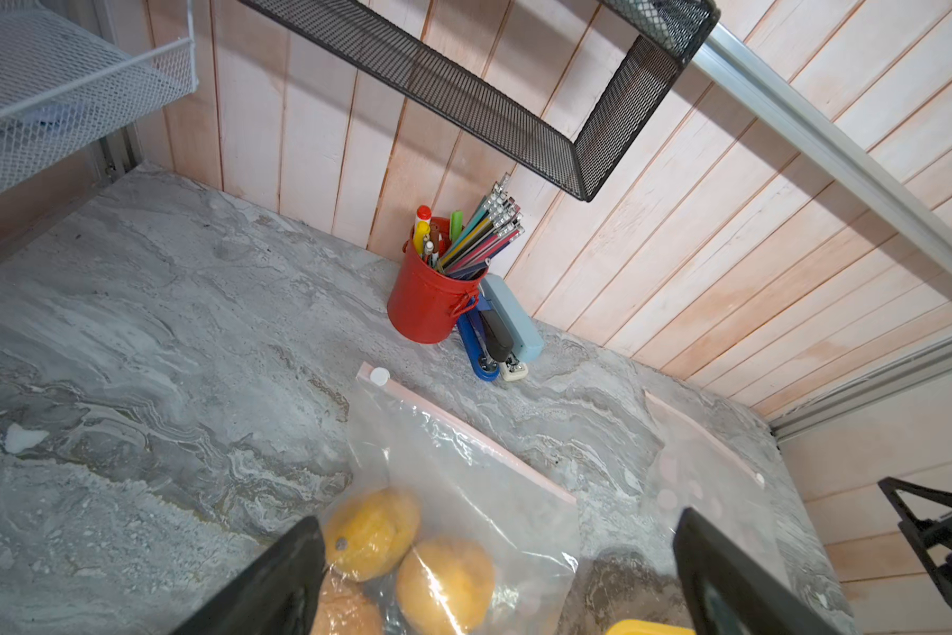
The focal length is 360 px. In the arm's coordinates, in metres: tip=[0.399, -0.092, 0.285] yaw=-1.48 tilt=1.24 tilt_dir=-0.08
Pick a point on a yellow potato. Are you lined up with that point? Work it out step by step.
Yellow potato: at (446, 572)
Going straight down, the gripper lands at: (356, 613)
Gap right in the image: about 0.051 m
Gap up in the image: about 0.021 m
Image right, in the arm's axes = (cos(yaw), sin(yaw)) = (cos(-1.48), sin(-1.48)) = (0.091, -0.996)
Image up, in the arm's axes = (-sin(yaw), cos(yaw)) = (0.996, 0.091)
Move = gap right * image right + gap up * image up = 0.051 * (0.091, -0.996) + 0.021 * (0.996, 0.091) = (0.026, -0.049) m
Target = tip + move = (0.399, -0.092) + (0.026, -0.049) = (0.425, -0.141) m
Distance to move = sqrt(0.026^2 + (-0.049)^2) = 0.055 m
Lined up (within 0.02 m)? 0.055 >= 0.02, so no
